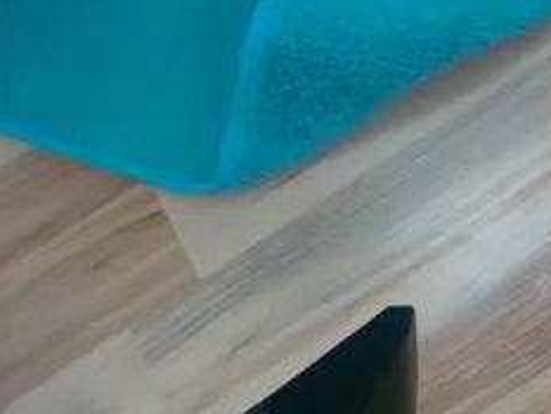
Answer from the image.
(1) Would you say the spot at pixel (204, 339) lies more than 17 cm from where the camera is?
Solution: Yes.
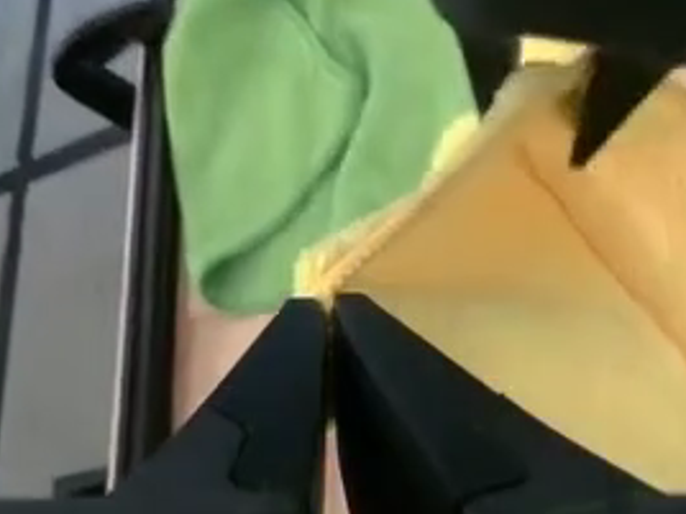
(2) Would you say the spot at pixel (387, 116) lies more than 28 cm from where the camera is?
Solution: Yes.
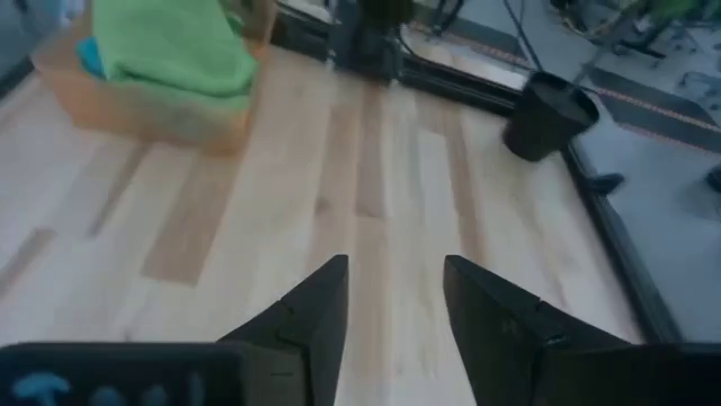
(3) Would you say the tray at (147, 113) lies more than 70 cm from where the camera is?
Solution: No.
